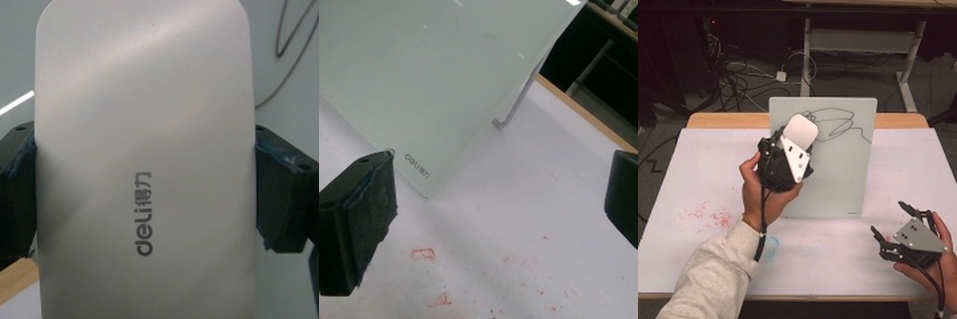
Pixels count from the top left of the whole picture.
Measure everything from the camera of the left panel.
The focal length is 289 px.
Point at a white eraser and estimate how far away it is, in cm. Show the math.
Location: (146, 165)
Opposite edges: (37, 159), (254, 159)
Size in pixels = 254 - 37 = 217 px
Real size ≈ 7.1 cm
Depth = focal length * real size / size in pixels = 289 * 7.1 / 217 = 9.5 cm
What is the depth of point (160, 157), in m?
0.094
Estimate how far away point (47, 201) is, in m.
0.095
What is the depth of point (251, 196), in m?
0.094
